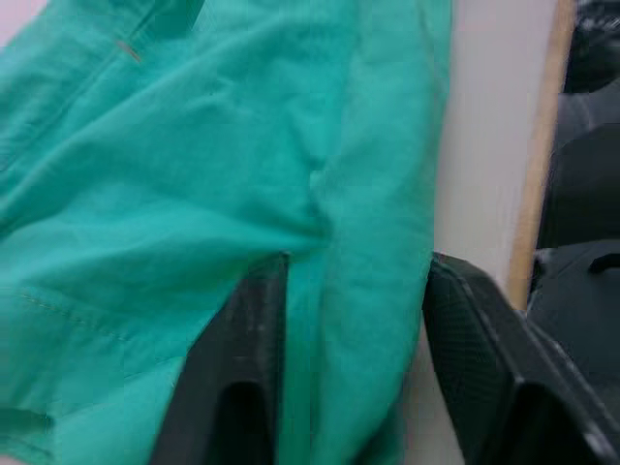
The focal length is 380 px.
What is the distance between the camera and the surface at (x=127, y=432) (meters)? 0.09 m
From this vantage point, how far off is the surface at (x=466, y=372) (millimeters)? 67 mm
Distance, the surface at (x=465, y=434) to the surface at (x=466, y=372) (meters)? 0.01 m
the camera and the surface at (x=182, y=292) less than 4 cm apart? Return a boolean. false
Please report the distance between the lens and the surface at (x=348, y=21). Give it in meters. 0.11 m
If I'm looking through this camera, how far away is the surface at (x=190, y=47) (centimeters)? 13 cm
